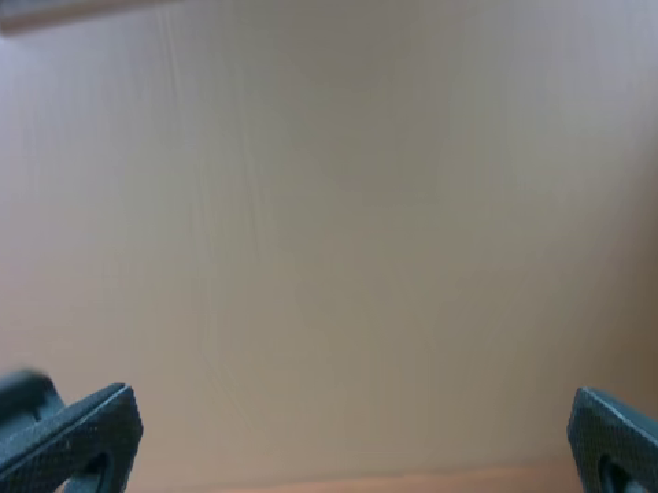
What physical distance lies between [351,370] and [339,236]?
0.656 feet

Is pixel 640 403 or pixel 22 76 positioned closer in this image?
pixel 640 403

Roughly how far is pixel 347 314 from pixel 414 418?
0.603 feet

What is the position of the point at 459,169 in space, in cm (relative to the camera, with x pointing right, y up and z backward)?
(18.3, 10.8, -61.0)

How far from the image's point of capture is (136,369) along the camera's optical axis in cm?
71.5

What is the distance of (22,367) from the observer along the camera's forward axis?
745mm

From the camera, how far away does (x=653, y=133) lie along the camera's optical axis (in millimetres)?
565

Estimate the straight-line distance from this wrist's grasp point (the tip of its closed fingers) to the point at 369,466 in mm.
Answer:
647

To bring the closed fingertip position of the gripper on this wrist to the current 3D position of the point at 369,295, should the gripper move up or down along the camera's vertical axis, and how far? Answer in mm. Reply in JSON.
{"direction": "down", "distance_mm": 36}

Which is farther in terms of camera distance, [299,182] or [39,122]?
[39,122]

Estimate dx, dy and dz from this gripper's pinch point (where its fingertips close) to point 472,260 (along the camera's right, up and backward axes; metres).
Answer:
(0.197, 0.014, -0.523)

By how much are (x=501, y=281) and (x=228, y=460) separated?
1.639 ft

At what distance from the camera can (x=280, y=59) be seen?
2.096ft

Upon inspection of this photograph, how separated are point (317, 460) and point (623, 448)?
2.215 feet

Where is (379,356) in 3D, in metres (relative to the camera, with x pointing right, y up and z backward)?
(0.074, -0.162, -0.650)

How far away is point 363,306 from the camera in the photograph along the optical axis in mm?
648

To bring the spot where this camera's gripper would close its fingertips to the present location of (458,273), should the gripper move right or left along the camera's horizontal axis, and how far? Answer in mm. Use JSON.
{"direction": "right", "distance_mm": 179}

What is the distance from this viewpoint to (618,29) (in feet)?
1.840

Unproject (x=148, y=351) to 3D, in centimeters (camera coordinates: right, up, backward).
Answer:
(-27.9, -16.3, -70.9)

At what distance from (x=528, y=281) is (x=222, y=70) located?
20.96 inches

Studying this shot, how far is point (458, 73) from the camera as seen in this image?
0.599 metres

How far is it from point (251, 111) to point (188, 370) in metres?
0.405

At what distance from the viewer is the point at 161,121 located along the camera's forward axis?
675 mm

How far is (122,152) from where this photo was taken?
2.259ft

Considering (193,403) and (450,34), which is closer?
(450,34)
